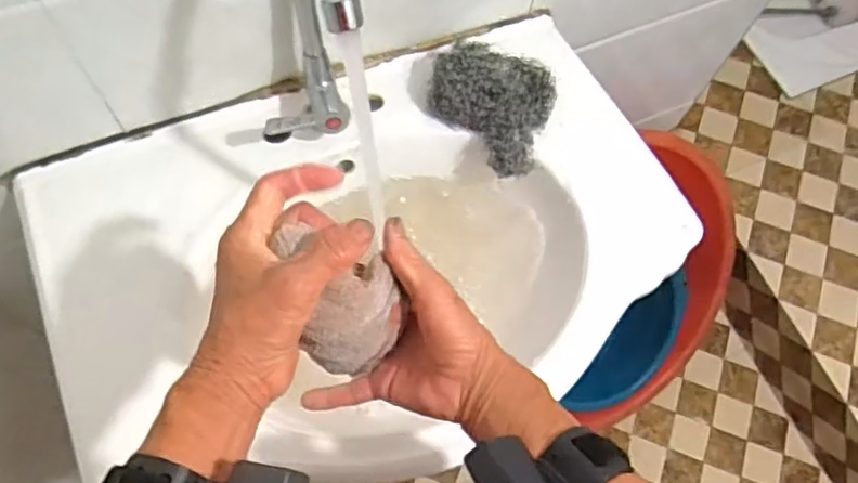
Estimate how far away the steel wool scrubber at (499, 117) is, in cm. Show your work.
Opposite edges: (428, 84), (546, 123)
True span: about 12.7 cm
Span in pixels = sqrt((546 - 428)^2 + (123 - 84)^2) = 124 px
Focal length: about 670 px
Distance = focal length * true span / span in pixels = 670 * 12.7 / 124 = 68.6 cm
